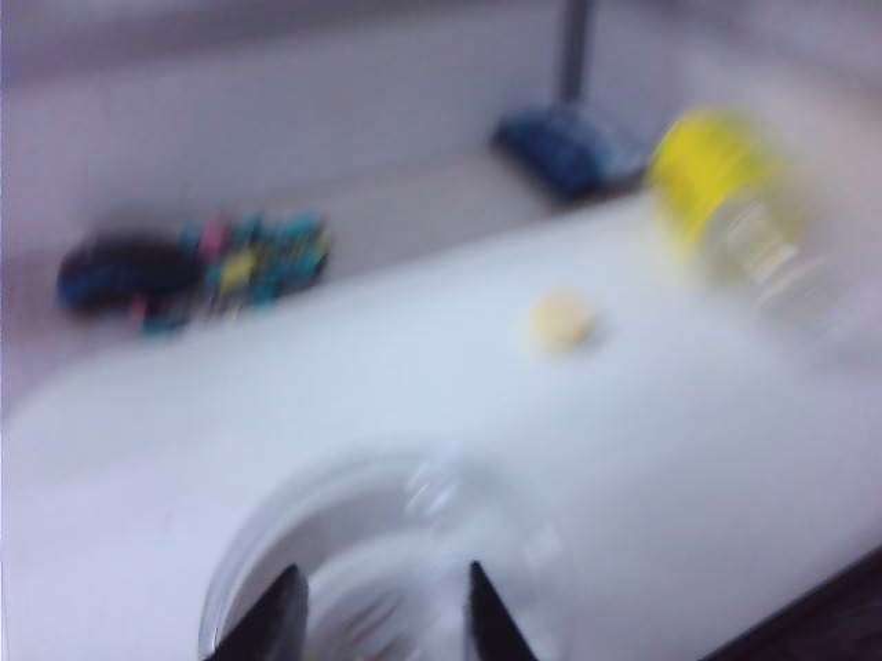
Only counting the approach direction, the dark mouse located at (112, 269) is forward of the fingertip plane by 34 cm.
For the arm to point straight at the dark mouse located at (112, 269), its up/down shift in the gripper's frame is 12 cm down.
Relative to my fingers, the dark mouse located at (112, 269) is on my left.
